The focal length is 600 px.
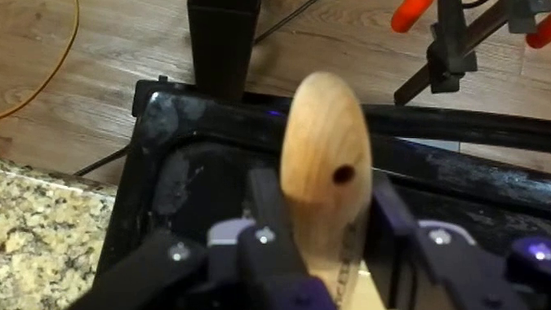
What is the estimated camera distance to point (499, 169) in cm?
36.6

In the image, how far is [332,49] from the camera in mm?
1333

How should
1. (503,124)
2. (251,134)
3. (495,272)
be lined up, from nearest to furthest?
(495,272), (251,134), (503,124)

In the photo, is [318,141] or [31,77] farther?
[31,77]

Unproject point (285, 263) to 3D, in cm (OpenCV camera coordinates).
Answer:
(0.2, 2.1, 11.7)

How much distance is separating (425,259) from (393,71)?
1.251 m

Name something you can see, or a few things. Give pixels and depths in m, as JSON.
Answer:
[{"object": "wood-plank floor", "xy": [134, 26], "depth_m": 1.288}]

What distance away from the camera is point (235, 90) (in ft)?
3.078

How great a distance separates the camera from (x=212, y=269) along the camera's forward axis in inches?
4.86

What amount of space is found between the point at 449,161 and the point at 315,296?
28.1 centimetres

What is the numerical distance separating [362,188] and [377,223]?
0.010 m

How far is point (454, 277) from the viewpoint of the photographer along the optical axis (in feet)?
0.356

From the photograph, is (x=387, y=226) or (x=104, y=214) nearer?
(x=387, y=226)

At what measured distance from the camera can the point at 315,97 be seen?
15.6cm

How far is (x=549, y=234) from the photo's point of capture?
1.223ft

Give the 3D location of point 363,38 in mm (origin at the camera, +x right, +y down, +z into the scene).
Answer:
(190, -256, 1345)

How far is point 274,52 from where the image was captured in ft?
4.322

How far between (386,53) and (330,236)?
1226mm
